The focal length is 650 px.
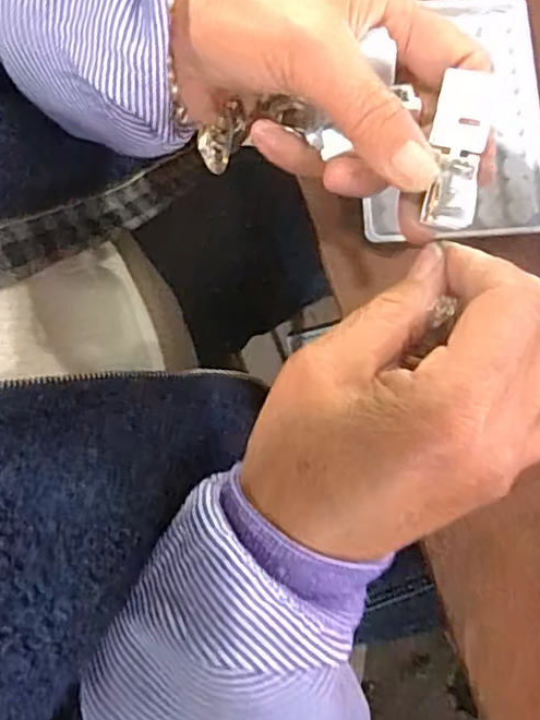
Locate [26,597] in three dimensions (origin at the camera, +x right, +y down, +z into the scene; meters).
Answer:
(-0.071, 0.067, 0.207)

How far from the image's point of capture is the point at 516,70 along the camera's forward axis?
1.060 feet

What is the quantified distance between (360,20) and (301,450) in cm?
15.4

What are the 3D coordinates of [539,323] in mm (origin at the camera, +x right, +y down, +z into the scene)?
(81, -13, 196)

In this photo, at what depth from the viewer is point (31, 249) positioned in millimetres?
281

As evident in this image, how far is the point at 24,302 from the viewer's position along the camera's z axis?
28.5 centimetres

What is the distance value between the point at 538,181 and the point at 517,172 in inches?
0.44

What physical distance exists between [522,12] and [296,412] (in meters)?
0.27

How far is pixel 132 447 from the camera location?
0.27 metres

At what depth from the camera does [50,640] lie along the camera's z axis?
20.7 cm

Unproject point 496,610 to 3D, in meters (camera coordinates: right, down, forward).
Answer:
(0.107, 0.112, 0.325)

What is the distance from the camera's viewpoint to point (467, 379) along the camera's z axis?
0.19m

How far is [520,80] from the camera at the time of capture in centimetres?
32.4

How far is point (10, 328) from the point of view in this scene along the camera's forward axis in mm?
274

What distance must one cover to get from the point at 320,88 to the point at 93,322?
183 millimetres

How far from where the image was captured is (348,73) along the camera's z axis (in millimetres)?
211
